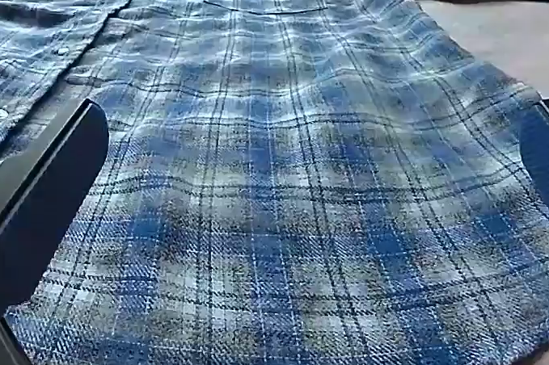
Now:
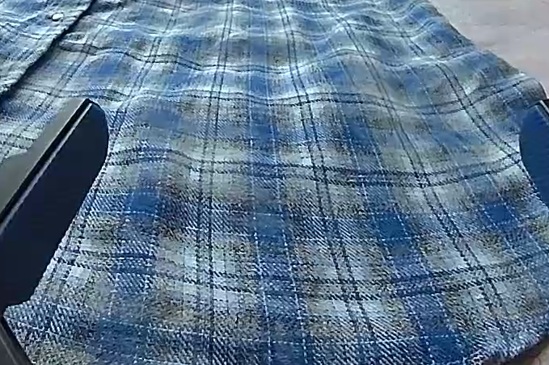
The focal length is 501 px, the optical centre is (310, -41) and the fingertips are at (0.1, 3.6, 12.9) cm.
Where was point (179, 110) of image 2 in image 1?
[181, 137]
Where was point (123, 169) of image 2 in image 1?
[126, 197]
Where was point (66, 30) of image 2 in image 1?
[72, 64]
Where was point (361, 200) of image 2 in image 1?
[357, 218]
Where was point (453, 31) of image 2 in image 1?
[451, 44]
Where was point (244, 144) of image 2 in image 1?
[243, 168]
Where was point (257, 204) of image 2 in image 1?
[255, 226]
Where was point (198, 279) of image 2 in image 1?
[197, 299]
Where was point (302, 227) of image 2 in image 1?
[299, 246]
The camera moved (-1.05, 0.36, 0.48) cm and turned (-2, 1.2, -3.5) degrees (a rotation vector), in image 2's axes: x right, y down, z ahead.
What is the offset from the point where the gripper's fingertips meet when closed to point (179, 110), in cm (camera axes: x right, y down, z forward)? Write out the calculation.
Same point in image 1: (181, 137)
Lens distortion: too large to triangulate
Estimated depth ≈ 21.9 cm
Right of the camera ≈ -6.1 cm
Down from the camera ≈ 7.0 cm
Offset = (right, down, depth) - fingertips = (-6.1, 7.0, 21.9) - (0.1, 3.6, 12.9) = (-6.2, 3.4, 9.0) cm
Would the fingertips close on that exact spot? no
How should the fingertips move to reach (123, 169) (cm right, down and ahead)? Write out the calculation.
Same point in image 1: (126, 197)
Lens distortion: too large to triangulate
Estimated depth ≈ 17.1 cm
Right of the camera ≈ -7.2 cm
Down from the camera ≈ 8.1 cm
Offset = (right, down, depth) - fingertips = (-7.2, 8.1, 17.1) - (0.1, 3.6, 12.9) = (-7.3, 4.5, 4.2) cm
Would the fingertips close on that exact spot? no
